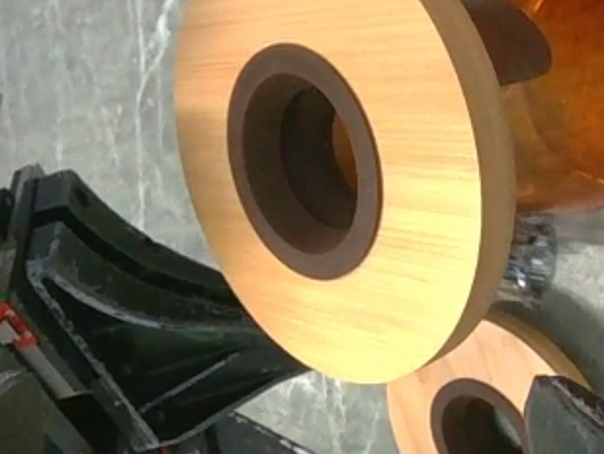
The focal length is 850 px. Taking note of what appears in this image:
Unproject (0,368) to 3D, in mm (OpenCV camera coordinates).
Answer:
(-95, 45, 267)

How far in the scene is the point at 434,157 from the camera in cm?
18.2

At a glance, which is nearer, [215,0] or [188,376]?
[215,0]

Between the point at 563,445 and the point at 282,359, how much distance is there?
20.4 cm

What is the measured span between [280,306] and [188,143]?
0.058m

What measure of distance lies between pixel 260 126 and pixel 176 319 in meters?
0.088

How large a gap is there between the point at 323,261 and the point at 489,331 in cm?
14.5

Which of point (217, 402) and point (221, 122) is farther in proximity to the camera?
point (217, 402)

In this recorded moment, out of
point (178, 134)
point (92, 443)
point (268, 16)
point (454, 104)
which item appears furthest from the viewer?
point (92, 443)

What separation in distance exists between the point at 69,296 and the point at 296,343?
0.080 metres

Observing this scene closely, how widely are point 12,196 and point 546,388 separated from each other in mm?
216

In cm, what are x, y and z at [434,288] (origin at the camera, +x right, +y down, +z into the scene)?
(3.0, 1.4, 19.2)

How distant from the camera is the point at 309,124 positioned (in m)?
0.239

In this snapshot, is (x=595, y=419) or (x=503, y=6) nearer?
(x=595, y=419)

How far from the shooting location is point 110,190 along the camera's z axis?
659 millimetres

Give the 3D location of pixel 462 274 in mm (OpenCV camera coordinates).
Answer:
(35, 11, 184)

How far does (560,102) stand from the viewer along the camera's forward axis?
23.0 cm

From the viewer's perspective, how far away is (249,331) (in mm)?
308

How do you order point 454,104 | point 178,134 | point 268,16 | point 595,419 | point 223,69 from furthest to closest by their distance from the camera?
point 178,134, point 223,69, point 268,16, point 454,104, point 595,419

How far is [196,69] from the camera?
0.813ft

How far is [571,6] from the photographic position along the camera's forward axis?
0.246 m

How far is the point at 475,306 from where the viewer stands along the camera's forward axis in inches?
7.48

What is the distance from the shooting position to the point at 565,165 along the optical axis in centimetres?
23.8
